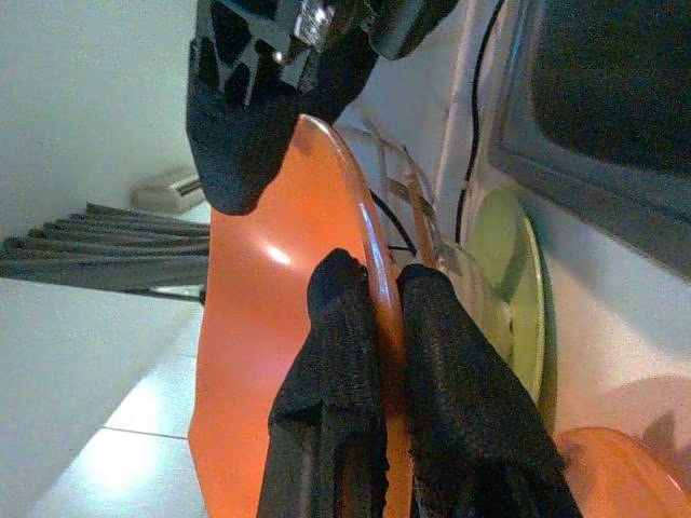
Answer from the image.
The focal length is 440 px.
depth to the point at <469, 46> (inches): 18.3
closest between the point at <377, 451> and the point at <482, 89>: point at <377, 451>
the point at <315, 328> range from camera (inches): 3.1
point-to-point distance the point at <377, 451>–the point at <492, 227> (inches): 13.6
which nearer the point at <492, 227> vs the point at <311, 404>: point at <311, 404>
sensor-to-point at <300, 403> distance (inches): 2.5
